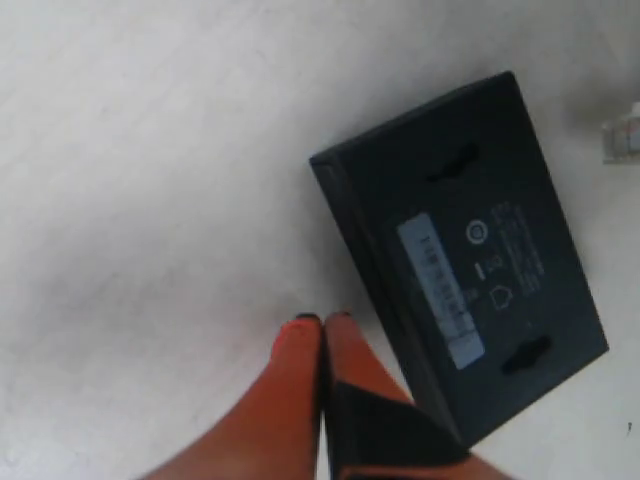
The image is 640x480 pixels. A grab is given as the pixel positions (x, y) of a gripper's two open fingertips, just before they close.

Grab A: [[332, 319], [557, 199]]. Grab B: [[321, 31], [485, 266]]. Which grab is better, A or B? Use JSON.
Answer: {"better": "A", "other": "finger_hits_object"}

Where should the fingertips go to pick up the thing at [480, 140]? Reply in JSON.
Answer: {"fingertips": [[300, 254], [506, 68]]}

